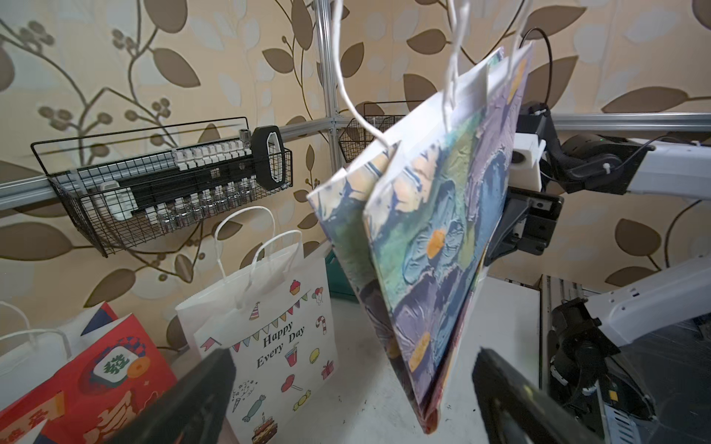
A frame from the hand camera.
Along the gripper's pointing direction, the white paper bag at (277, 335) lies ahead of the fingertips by 0.210 metres.
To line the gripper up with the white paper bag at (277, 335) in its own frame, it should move 0.120 metres left and 0.238 metres down.
